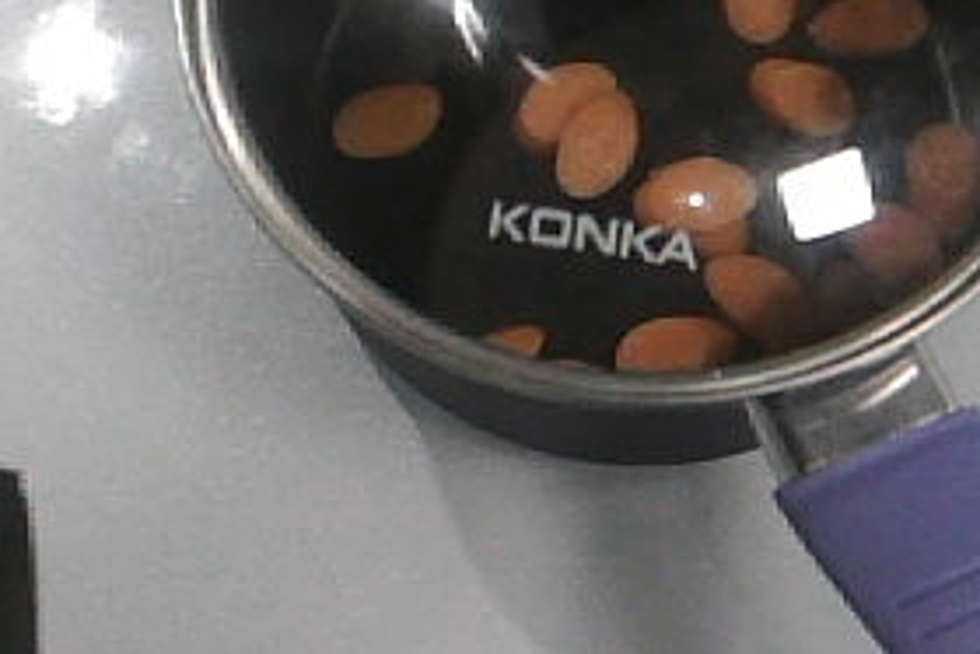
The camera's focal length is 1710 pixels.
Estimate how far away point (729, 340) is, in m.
0.36
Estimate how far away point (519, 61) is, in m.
0.40
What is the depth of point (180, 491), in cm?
37.0
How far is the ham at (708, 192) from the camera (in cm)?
37.4
